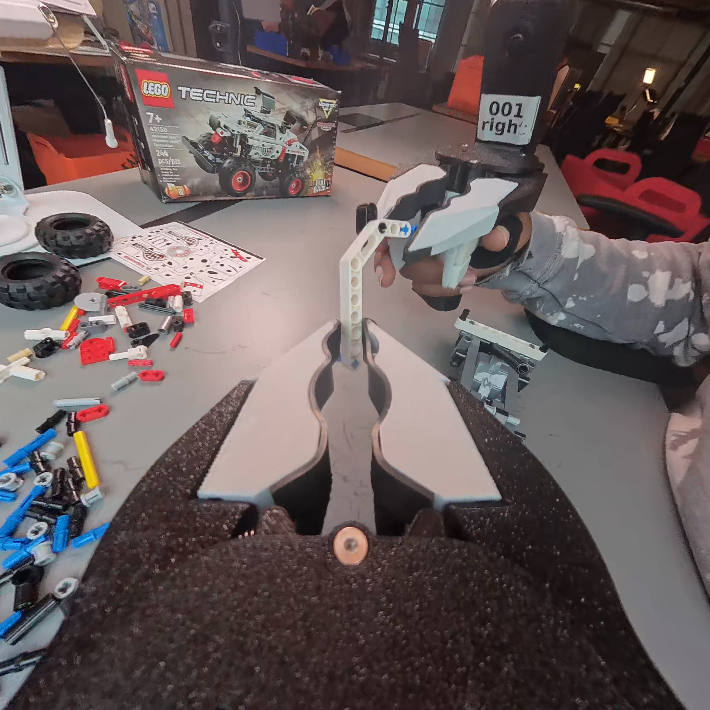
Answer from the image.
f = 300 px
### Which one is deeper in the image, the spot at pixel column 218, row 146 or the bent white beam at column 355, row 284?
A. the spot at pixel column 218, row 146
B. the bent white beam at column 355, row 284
A

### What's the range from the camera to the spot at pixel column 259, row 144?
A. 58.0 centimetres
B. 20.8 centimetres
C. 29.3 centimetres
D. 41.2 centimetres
D

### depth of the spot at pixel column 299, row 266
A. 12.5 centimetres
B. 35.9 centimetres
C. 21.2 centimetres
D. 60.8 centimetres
B

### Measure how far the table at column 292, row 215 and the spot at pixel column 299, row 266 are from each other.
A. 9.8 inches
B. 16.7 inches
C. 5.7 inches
C

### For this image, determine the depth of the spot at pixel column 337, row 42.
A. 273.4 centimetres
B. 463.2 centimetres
A

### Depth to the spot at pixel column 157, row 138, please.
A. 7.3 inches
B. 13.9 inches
B

